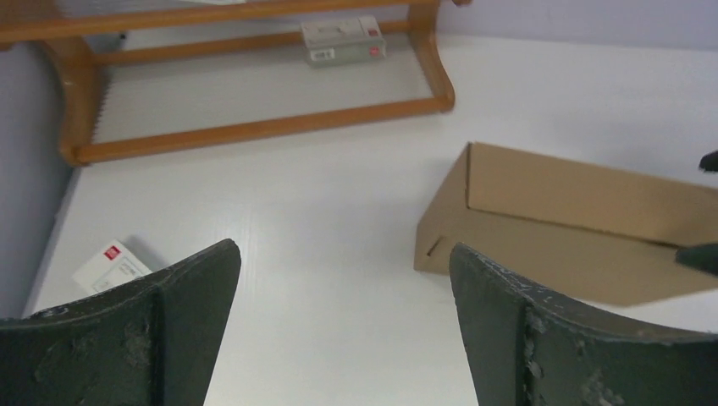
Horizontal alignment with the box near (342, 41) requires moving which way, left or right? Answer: left
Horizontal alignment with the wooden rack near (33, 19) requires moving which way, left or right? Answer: left
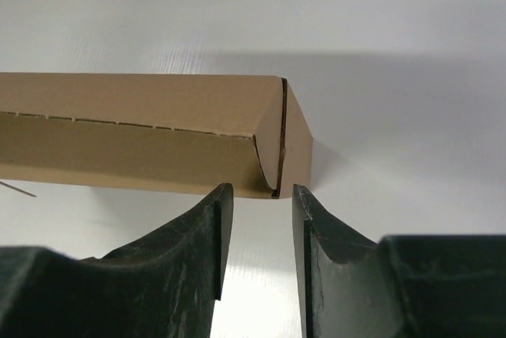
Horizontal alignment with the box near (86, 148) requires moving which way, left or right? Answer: left
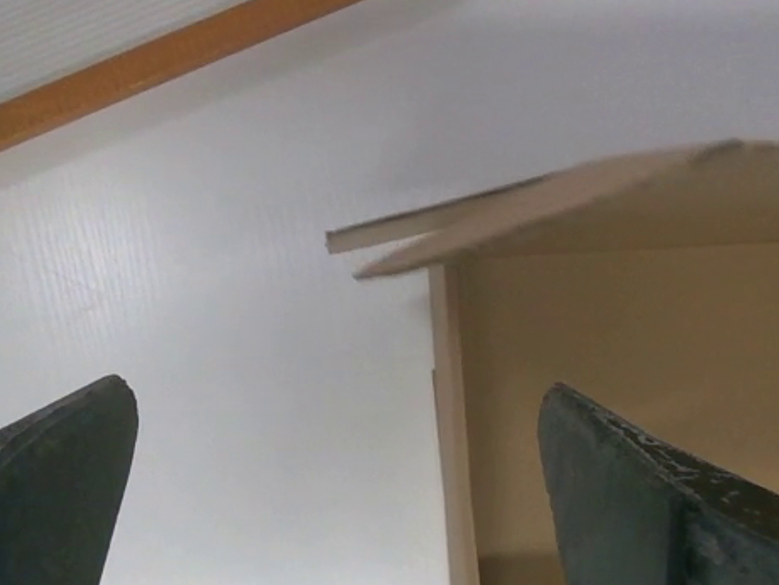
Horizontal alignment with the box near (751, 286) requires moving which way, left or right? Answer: right
